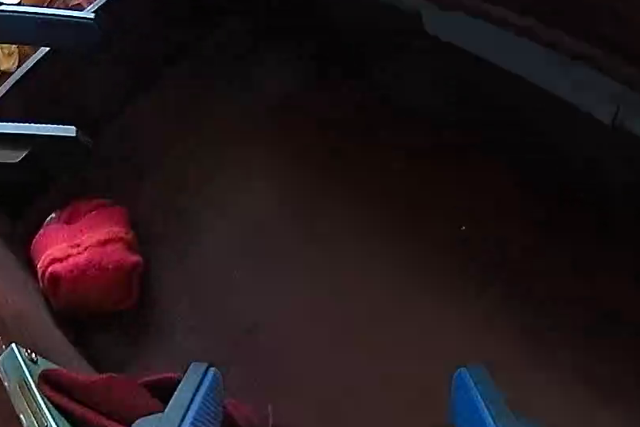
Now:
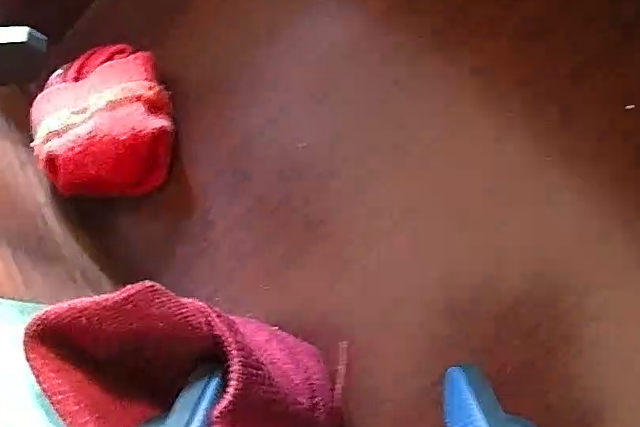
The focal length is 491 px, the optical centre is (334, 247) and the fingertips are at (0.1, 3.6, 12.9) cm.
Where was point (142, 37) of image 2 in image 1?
[116, 197]
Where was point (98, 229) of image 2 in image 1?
[75, 342]
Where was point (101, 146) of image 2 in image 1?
[94, 271]
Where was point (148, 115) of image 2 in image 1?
[127, 252]
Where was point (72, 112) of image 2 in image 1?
[69, 245]
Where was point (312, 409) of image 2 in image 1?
out of view
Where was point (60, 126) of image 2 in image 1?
[61, 254]
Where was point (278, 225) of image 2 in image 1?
[222, 332]
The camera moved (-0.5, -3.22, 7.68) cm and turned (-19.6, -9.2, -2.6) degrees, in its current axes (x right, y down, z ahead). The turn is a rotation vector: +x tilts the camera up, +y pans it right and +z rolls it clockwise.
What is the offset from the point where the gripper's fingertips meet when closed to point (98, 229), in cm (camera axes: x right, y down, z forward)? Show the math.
Same point in image 1: (75, 342)
Lens distortion: too large to triangulate
Estimated depth ~ 18.3 cm
Right of the camera ~ -9.6 cm
Down from the camera ~ -0.7 cm
From the fingertips = (right, down, depth) - fingertips = (-9.6, -0.7, 18.3) - (0.1, 3.6, 12.9) = (-9.7, -4.3, 5.4) cm
Would the fingertips close on that exact spot? no
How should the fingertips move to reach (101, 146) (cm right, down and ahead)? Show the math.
Same point in image 1: (94, 271)
Lens distortion: too large to triangulate
Estimated depth ~ 15.4 cm
Right of the camera ~ -8.1 cm
Down from the camera ~ -3.5 cm
From the fingertips = (right, down, depth) - fingertips = (-8.1, -3.5, 15.4) - (0.1, 3.6, 12.9) = (-8.2, -7.1, 2.5) cm
Would the fingertips close on that exact spot? no
